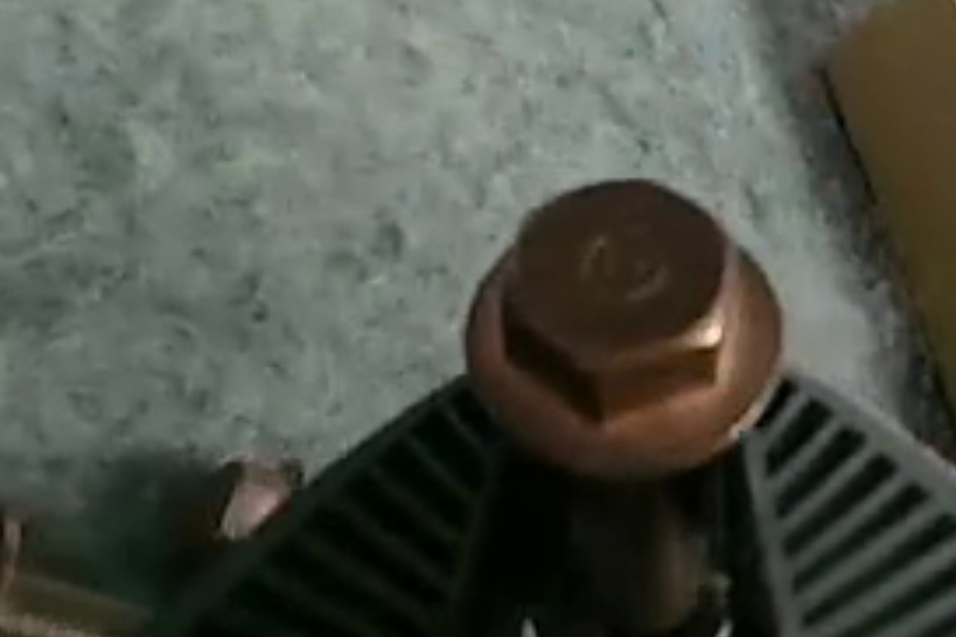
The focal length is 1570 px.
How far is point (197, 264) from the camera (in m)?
0.223
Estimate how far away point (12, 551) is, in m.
0.175
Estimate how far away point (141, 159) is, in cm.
22.5
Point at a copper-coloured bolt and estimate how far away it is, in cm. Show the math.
Position in the image: (625, 327)
Edge pixels: (544, 456), (709, 217)
Size in the image = sqrt((709 - 544)^2 + (456 - 217)^2) = 290 px
Physical size ≈ 2.0 cm
Depth = focal length * physical size / size in the image = 1570 * 2.0 / 290 = 10.8 cm
